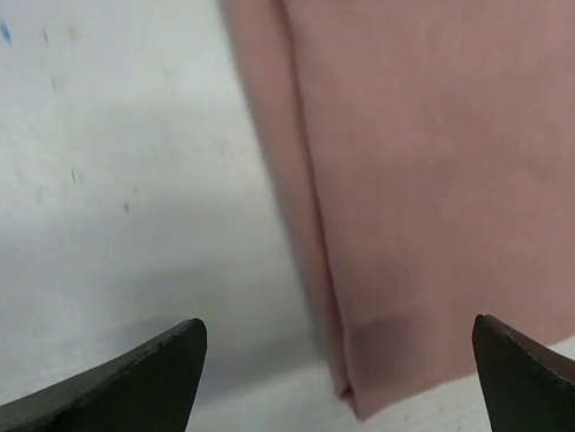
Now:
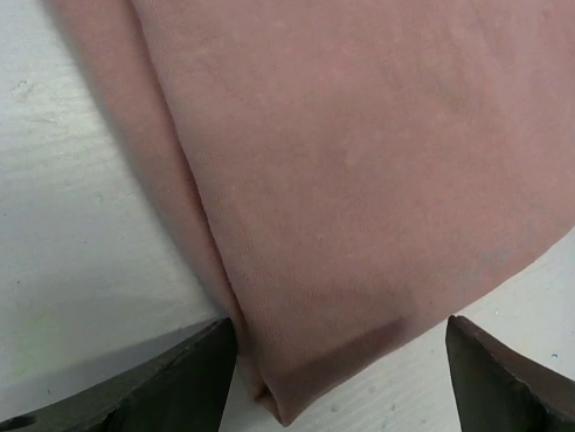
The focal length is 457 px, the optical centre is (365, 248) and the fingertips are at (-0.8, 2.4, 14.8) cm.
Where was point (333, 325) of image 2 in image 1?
[410, 346]
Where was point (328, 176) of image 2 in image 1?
[424, 225]
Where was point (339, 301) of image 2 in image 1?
[418, 328]
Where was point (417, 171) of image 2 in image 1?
[502, 229]
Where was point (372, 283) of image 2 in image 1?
[447, 317]
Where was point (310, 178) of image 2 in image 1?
[409, 226]
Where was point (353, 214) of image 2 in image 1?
[440, 258]
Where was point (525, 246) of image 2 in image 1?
out of view
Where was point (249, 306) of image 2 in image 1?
[347, 322]
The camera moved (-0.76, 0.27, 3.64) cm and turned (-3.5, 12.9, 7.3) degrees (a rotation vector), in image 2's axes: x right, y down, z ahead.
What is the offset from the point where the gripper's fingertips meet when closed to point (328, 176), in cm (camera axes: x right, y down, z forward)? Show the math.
Same point in image 1: (424, 225)
Lens distortion: small
Corrected for the turn = (424, 225) rotated by (3.5, -12.9, -7.3) degrees = (316, 196)
Parallax in y = 196 - 176 = 20 px
Pixels from centre = 196 - 248 = -52 px
Depth = (focal length · move down - pixels from centre · move ahead) / parallax = (457 · 0.27 - (-52) · 3.64) / 20 = (123.39 - (-189.28)) / 20 = 312.67 / 20 = 15.6 cm
Right of the camera = (x - centre x) · depth / focal length = (328 - 365) · 15.6 / 457 = -1.3 cm
Down from the camera = (y - centre y) · depth / focal length = (176 - 248) · 15.6 / 457 = -2.5 cm
Offset = (right, down, depth) - fingertips = (-1.3, -2.5, 15.6) - (-0.8, 2.4, 14.8) = (-0.5, -4.9, 0.8) cm
Between the fingers? no
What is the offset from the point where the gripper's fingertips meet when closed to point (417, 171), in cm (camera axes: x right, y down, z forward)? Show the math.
Same point in image 1: (502, 229)
Lens distortion: small
Corrected for the turn = (502, 229) rotated by (3.5, -12.9, -7.3) degrees = (391, 192)
Parallax in x = 391 - 417 = -26 px
Pixels from centre = 391 - 365 = 26 px
Depth = (focal length · move right - pixels from centre · move ahead) / parallax = (457 · (-0.76) - 26 · 3.64) / (-26) = (-347.32 - 94.64) / (-26) = -441.96 / (-26) = 17.0 cm
Right of the camera = (x - centre x) · depth / focal length = (417 - 365) · 17.0 / 457 = 1.9 cm
Down from the camera = (y - centre y) · depth / focal length = (171 - 248) · 17.0 / 457 = -2.9 cm
Offset = (right, down, depth) - fingertips = (1.9, -2.9, 17.0) - (-0.8, 2.4, 14.8) = (2.7, -5.3, 2.2) cm
Between the fingers? no
